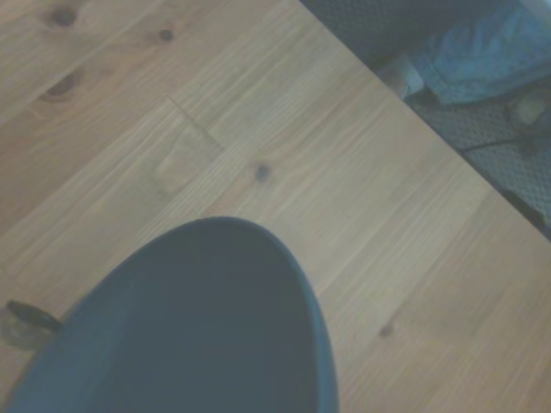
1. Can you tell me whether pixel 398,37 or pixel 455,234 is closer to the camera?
Pixel 455,234.
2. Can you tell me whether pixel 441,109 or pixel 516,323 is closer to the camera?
Pixel 516,323.
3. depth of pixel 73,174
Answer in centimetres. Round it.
33 cm.
